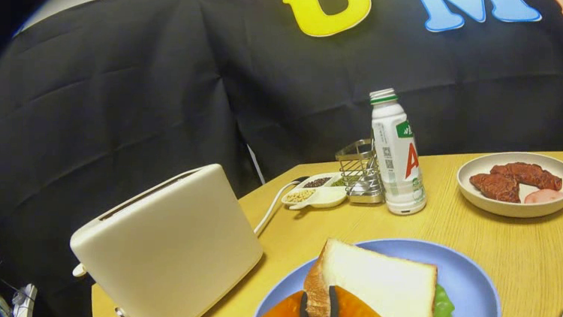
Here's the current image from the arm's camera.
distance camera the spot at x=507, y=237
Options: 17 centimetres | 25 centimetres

17 centimetres

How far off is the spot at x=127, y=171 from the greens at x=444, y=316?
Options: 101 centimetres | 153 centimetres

101 centimetres

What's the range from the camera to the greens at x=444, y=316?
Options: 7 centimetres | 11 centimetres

11 centimetres

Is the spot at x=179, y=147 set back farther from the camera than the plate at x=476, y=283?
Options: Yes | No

Yes

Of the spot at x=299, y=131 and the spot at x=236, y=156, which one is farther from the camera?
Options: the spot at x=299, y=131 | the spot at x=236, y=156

the spot at x=236, y=156

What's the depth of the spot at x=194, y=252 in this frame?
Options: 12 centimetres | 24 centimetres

24 centimetres

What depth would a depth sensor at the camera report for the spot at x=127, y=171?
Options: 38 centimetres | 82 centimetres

82 centimetres

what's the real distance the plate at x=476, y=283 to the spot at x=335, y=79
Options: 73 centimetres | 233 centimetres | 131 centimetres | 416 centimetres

73 centimetres

